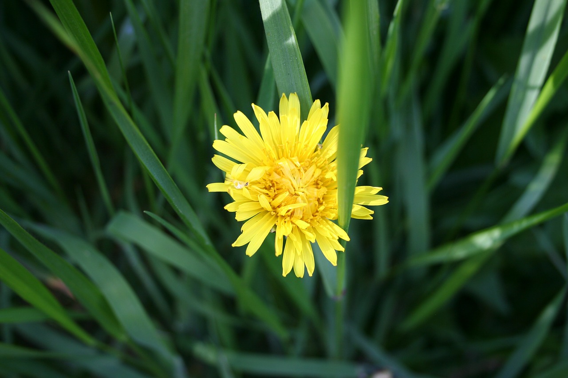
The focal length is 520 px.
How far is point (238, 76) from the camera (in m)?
0.165
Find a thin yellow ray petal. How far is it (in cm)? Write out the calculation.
Pixel: (235, 152)
Edges: (213, 142), (262, 164)
Apparent size = √((262 − 213)² + (164 − 142)²) = 54 px
Actual size ≈ 1.2 cm
Depth = focal length × actual size ÷ apparent size = 520 × 1.2 ÷ 54 = 11.6 cm
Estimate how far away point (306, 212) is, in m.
0.115
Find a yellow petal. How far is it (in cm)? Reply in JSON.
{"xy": [308, 255], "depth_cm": 11.5}
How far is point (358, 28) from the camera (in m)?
0.087
